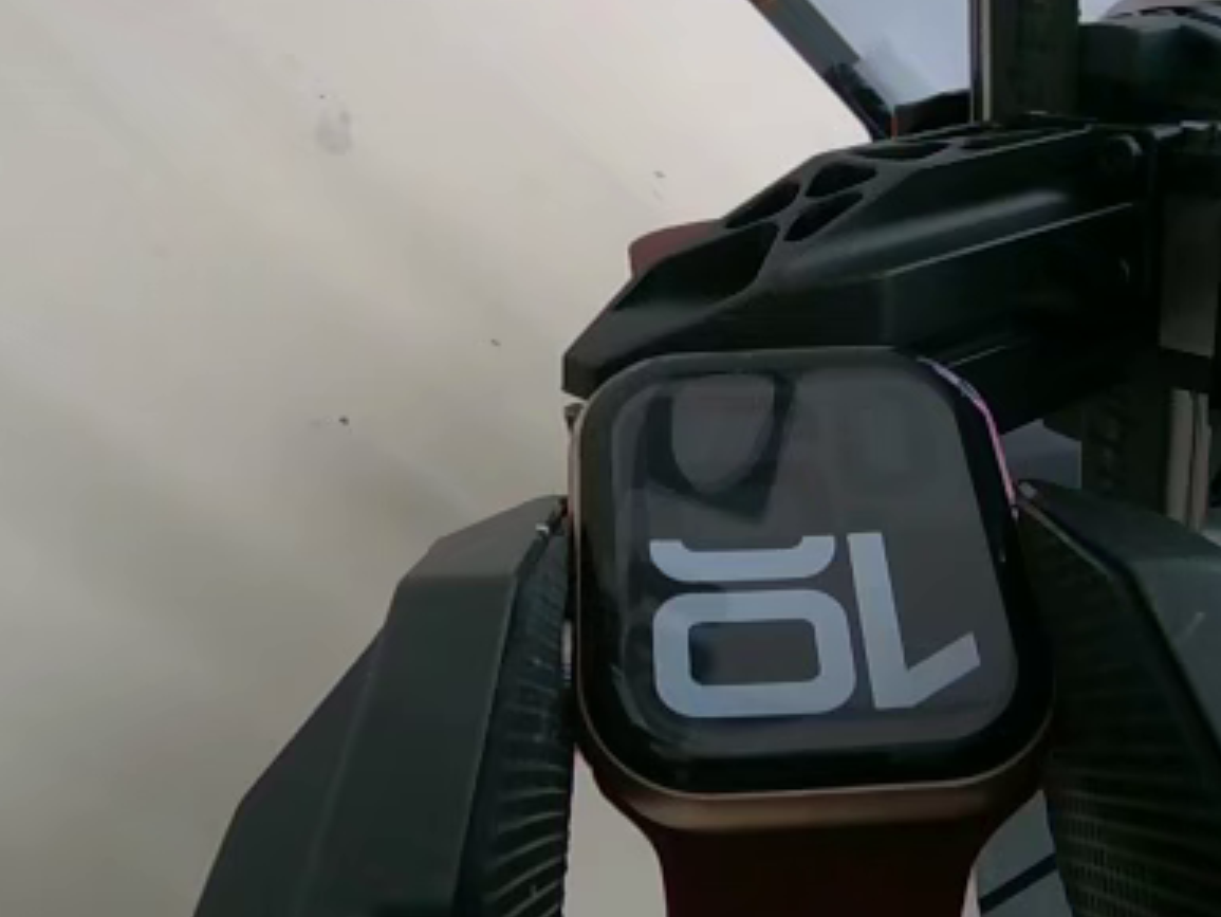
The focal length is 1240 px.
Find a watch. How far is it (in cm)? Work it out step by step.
Position in the image: (810, 664)
Edge pixels: (596, 765), (1036, 756)
Size in pixels = √((1036 − 596)² + (765 − 756)²) = 440 px
Real size ≈ 3.0 cm
Distance = focal length × real size ÷ size in pixels = 1240 × 3.0 ÷ 440 = 8.5 cm
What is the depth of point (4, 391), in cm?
17.9
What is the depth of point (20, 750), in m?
0.150
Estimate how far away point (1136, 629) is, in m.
0.073
